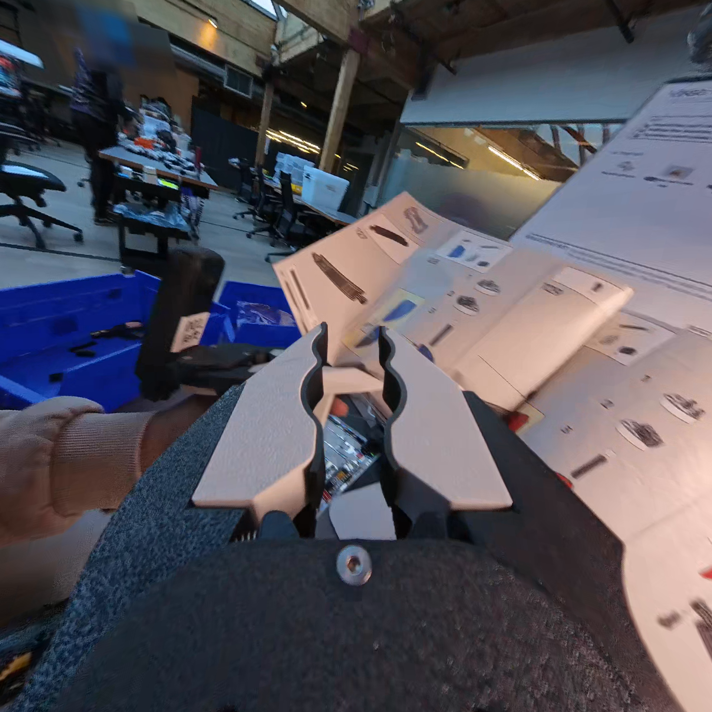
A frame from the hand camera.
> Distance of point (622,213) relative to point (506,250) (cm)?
10.3
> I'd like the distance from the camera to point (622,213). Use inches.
10.4
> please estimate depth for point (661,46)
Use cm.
264.7
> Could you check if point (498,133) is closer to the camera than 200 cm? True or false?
false
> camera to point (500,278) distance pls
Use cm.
25.6
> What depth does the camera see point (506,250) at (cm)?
27.3
